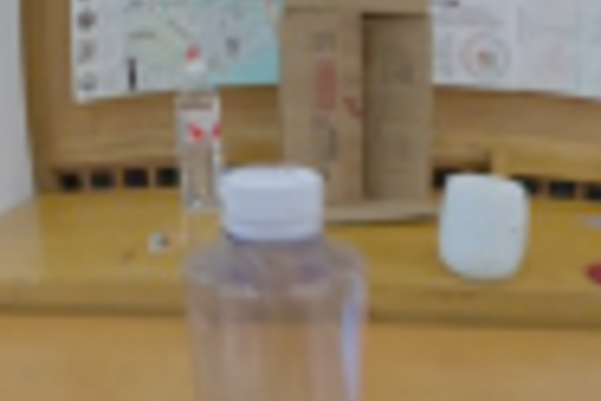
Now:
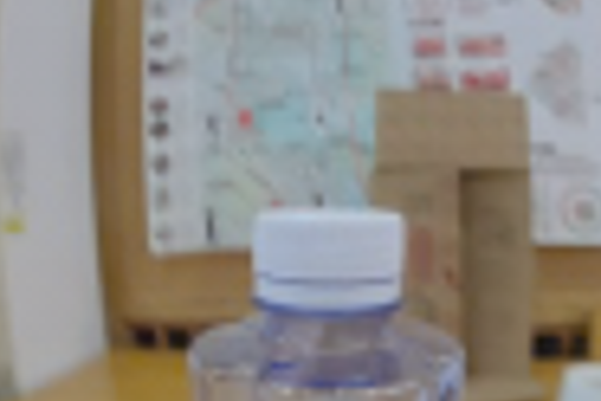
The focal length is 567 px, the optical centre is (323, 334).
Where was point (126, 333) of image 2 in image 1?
[51, 179]
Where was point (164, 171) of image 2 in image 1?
[89, 26]
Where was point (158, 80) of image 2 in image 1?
out of view
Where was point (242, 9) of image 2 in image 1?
out of view
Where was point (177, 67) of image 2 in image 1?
out of view
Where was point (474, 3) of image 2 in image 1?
out of view
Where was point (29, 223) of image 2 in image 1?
out of view
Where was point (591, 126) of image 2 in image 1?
out of view
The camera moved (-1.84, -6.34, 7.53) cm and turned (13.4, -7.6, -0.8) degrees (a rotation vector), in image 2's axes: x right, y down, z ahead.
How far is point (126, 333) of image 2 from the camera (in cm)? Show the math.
In image 1: (51, 179)
Lens distortion: too large to triangulate
Depth by eye ≈ 111.2 cm
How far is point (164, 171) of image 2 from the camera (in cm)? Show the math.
In image 1: (89, 26)
Lens distortion: too large to triangulate
Depth by eye ≈ 99.9 cm
